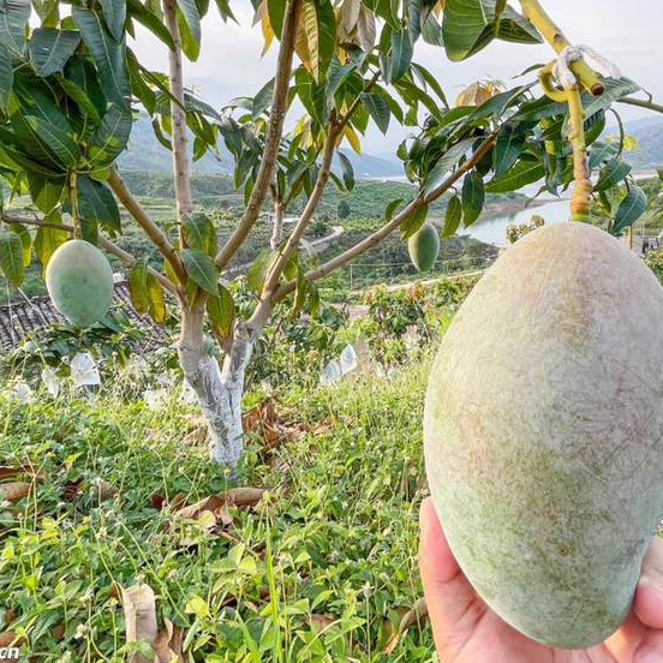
How far is the large green mango seen at column 556, row 429 from me, looking through this camera? Approximately 22.8 cm.
